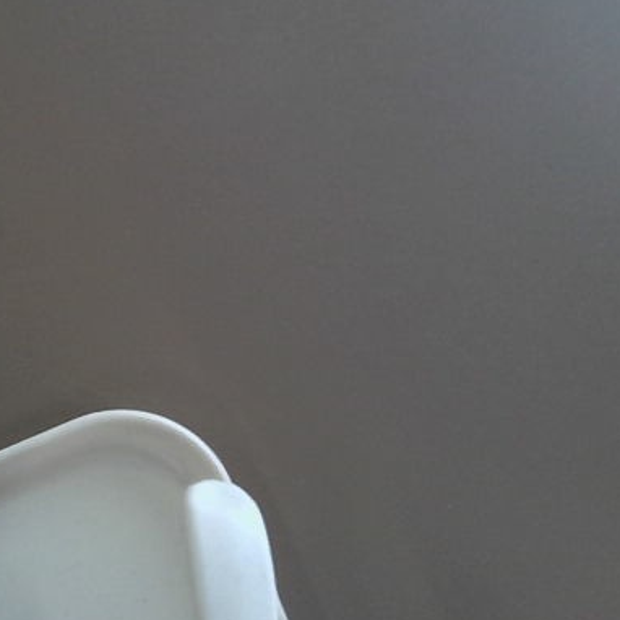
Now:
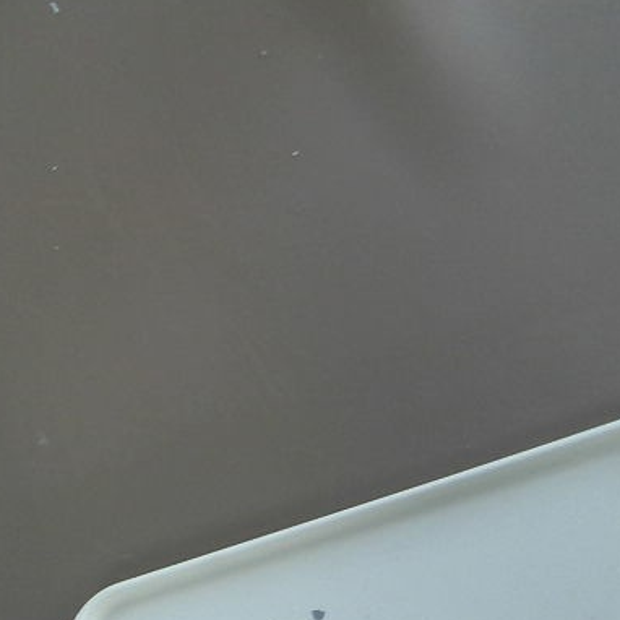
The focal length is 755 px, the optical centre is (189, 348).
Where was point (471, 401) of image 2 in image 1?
out of view
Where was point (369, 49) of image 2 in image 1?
out of view
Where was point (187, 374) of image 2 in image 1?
out of view
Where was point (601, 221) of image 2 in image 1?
[57, 76]
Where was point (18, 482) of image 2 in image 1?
out of view
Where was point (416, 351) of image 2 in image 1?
out of view
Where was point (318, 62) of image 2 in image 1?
out of view
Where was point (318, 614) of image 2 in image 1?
out of view
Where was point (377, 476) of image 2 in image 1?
out of view
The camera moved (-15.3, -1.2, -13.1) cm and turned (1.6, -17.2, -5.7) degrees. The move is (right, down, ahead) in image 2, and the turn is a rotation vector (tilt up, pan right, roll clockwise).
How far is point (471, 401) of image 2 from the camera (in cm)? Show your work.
Match in image 1: out of view, so can't triangulate
Depth ≈ 33.7 cm
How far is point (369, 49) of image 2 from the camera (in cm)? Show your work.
Match in image 1: out of view, so can't triangulate
Depth ≈ 37.8 cm
